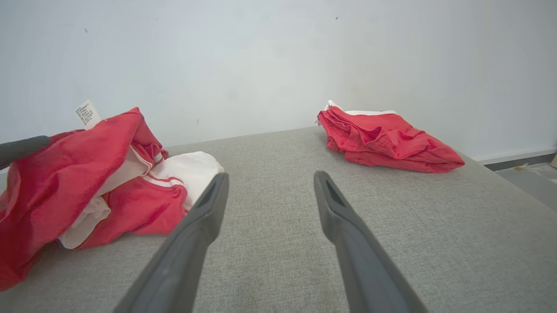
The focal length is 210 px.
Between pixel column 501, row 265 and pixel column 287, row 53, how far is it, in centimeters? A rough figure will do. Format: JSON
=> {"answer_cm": 54}
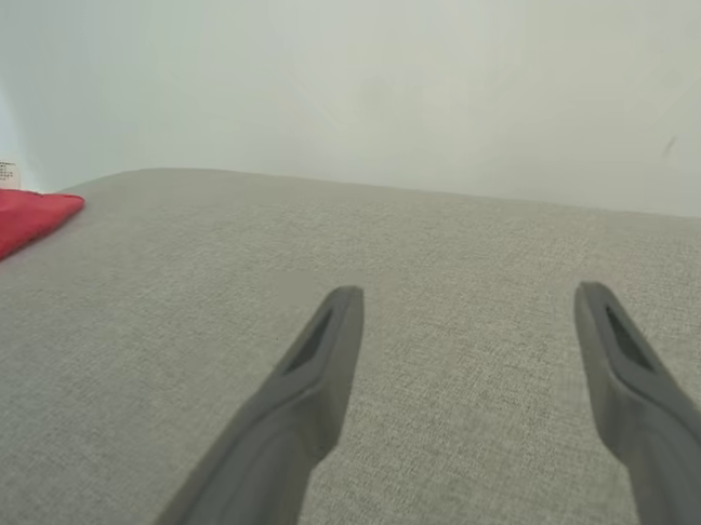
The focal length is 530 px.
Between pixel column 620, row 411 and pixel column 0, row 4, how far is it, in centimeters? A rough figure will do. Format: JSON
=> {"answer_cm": 112}
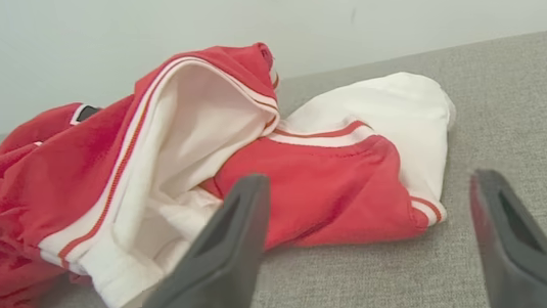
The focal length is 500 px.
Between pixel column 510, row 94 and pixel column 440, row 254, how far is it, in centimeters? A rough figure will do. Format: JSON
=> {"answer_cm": 15}
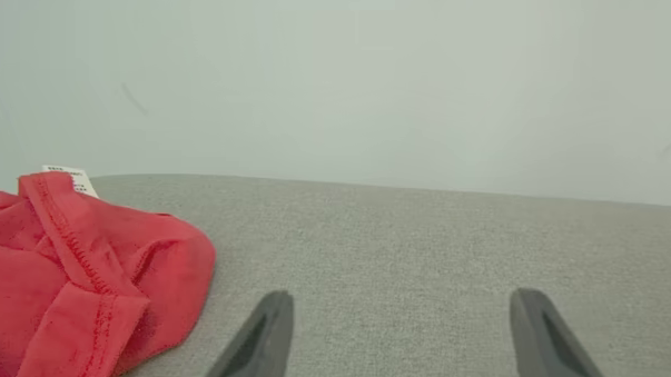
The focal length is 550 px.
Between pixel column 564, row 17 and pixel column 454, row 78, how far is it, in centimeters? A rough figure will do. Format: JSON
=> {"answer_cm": 12}
